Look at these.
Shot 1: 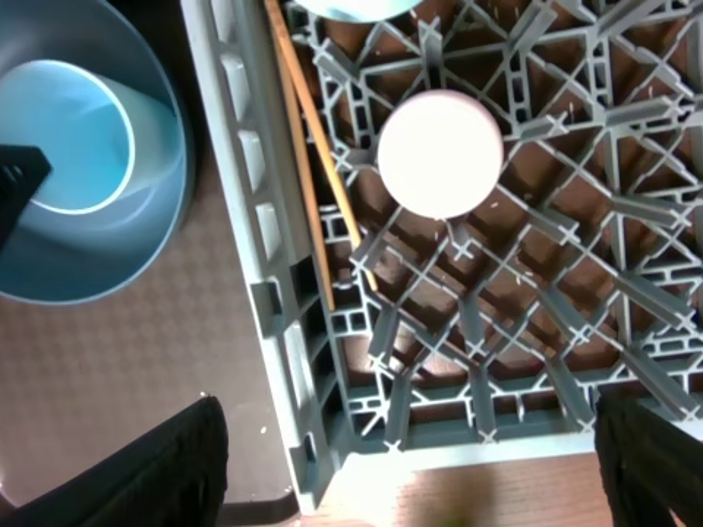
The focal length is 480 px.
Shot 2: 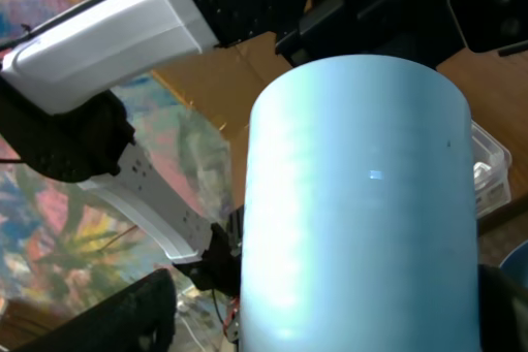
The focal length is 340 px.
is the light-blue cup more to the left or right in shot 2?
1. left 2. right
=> 2. right
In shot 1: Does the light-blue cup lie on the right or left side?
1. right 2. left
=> 2. left
